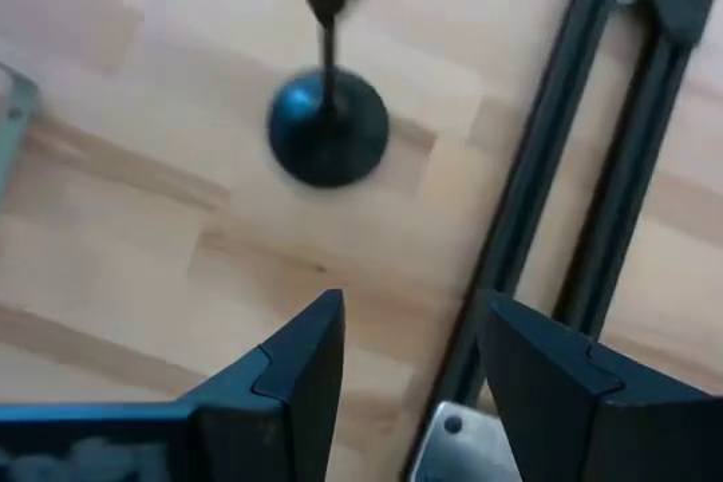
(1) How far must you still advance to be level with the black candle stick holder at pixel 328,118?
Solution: 14.5 cm
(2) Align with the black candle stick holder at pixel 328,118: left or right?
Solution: left
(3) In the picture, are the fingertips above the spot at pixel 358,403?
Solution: yes
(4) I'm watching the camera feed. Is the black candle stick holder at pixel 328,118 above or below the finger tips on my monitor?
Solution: above
